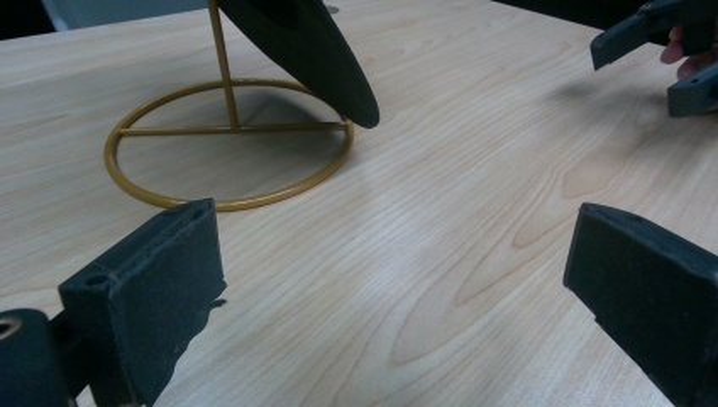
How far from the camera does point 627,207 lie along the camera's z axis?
208mm

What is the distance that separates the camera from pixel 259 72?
327 mm

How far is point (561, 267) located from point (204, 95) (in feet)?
0.89

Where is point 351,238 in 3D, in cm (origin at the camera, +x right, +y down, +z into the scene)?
(-0.3, 1.7, 18.1)

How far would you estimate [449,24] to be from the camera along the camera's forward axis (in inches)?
18.00

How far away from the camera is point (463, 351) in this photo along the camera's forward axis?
13.9 cm

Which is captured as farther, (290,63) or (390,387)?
(290,63)

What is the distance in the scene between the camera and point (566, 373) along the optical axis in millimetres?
134

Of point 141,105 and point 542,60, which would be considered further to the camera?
point 542,60

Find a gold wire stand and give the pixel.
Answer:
(234, 128)

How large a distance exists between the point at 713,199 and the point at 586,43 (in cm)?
28.6

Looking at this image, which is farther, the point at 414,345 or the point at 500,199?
the point at 500,199

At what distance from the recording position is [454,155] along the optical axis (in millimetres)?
240

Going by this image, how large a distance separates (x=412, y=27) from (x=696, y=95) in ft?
1.00

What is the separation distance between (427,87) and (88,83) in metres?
0.28

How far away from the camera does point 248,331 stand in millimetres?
142

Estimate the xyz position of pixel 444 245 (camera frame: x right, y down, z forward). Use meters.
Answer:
(0.043, 0.021, 0.180)

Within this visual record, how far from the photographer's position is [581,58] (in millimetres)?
388
